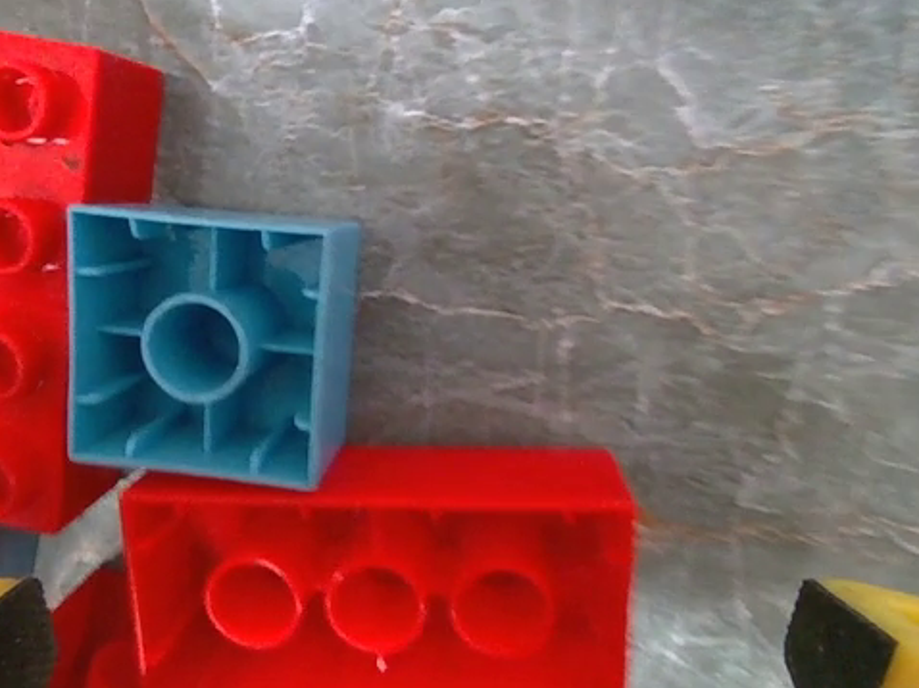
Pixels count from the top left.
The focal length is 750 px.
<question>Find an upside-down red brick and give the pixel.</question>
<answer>(x=379, y=589)</answer>
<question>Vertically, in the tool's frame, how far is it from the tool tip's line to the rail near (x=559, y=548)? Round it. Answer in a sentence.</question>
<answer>I can't find the rail in this picture.</answer>
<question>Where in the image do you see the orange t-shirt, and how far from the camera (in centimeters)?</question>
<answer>I don't see the orange t-shirt anywhere in the frame.</answer>
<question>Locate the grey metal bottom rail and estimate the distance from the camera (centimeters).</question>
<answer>I can't see the grey metal bottom rail here.</answer>
